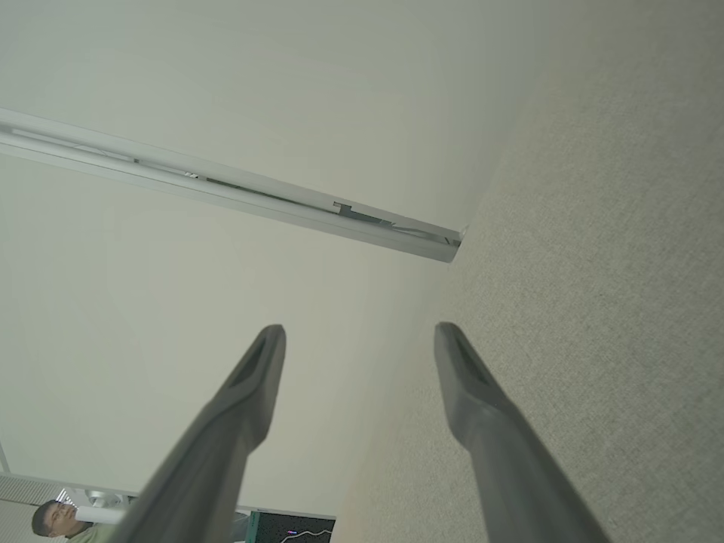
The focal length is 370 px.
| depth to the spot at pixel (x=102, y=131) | 66 cm |
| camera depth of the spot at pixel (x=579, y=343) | 21 cm |
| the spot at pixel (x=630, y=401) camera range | 17 cm |
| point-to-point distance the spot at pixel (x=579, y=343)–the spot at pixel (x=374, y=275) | 59 cm |
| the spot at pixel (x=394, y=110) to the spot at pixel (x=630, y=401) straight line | 61 cm |
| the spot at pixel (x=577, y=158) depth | 26 cm |
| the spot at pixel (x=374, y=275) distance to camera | 79 cm |
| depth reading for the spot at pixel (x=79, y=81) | 63 cm |
